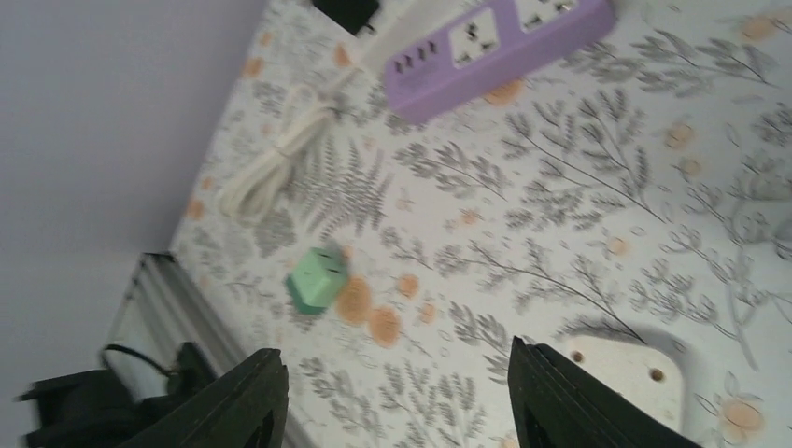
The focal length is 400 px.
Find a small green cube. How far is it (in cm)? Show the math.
Pixel: (318, 278)
Edges: (294, 303), (344, 253)
Span in the image = sqrt((344 - 294)^2 + (303 - 253)^2) = 71 px
Actual span ≈ 6.0 cm
Depth = focal length * actual span / span in the image = 400 * 6.0 / 71 = 33.8 cm
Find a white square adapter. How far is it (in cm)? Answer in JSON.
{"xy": [621, 369], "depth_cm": 19.9}
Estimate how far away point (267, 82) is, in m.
0.490
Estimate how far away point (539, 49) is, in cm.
25.5
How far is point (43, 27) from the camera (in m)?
0.434
